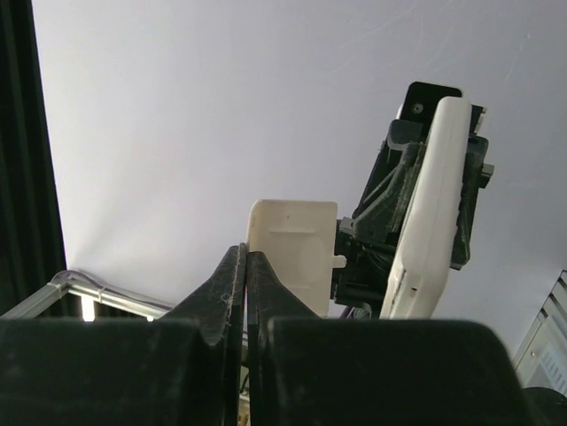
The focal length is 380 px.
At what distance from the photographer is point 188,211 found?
2.349 ft

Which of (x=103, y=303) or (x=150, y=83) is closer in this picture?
(x=150, y=83)

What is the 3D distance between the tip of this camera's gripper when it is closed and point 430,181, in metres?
0.08

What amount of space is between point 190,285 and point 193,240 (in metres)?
0.11

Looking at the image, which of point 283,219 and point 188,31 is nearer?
point 283,219

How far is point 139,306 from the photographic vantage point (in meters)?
0.81

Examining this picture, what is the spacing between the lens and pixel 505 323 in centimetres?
66.4

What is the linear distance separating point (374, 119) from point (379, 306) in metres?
0.33

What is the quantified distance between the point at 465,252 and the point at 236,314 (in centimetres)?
17.8

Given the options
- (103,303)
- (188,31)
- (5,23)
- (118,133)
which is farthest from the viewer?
(5,23)

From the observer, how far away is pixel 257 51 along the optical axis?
1.882 ft

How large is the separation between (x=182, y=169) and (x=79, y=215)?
28.4cm

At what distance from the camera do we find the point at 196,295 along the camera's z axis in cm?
9.4

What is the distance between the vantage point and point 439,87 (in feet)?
1.01

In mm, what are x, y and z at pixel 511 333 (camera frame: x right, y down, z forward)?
(381, 202, 669)

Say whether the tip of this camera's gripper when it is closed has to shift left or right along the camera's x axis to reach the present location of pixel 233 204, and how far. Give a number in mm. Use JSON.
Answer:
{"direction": "left", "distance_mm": 77}

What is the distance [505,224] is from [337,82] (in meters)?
0.33

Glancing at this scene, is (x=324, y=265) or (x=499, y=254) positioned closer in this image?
(x=324, y=265)

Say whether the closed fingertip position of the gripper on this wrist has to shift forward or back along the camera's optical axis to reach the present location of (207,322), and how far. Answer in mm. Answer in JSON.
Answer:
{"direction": "back", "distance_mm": 72}

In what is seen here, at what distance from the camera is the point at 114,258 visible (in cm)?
80.7

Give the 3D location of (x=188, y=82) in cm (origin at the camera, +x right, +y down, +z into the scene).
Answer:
(-15.6, -21.2, 61.5)

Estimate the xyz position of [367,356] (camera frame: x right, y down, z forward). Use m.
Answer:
(0.007, 0.012, 0.033)

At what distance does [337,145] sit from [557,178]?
0.997 feet

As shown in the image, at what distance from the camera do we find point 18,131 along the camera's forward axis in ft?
7.08

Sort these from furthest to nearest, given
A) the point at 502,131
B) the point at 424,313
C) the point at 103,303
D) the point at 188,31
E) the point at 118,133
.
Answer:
the point at 103,303 → the point at 118,133 → the point at 188,31 → the point at 502,131 → the point at 424,313

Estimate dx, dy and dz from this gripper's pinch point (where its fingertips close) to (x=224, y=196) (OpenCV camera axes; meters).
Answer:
(-0.092, -0.047, 0.536)

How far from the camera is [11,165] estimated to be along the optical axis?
7.289 ft
